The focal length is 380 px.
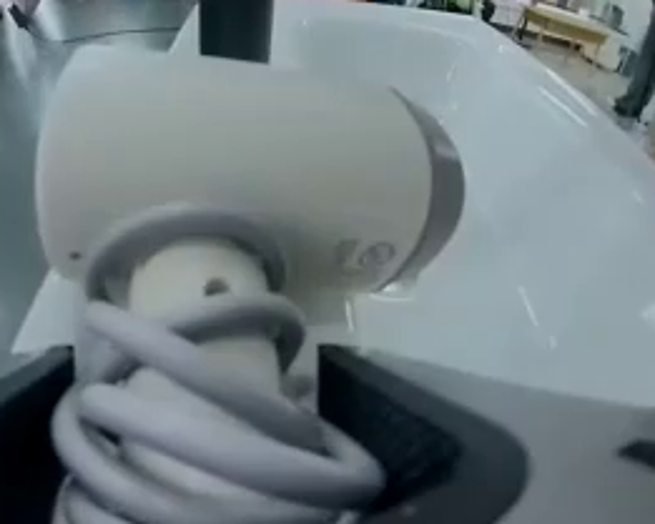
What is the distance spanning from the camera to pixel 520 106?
36.7cm

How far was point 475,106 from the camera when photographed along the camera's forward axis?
417 mm

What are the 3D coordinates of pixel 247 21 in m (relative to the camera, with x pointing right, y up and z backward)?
(-0.034, 0.118, -0.159)

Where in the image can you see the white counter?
[545, 204]

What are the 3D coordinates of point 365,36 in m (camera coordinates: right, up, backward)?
(0.058, 0.260, -0.405)

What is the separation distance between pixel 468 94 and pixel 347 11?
0.576ft

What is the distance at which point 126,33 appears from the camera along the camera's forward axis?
4.729 feet

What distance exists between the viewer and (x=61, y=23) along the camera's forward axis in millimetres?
1381

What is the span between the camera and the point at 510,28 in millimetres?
3258

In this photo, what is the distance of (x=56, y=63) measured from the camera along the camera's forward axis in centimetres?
112.7

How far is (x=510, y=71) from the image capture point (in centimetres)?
38.3

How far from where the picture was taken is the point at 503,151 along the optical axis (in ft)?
1.264
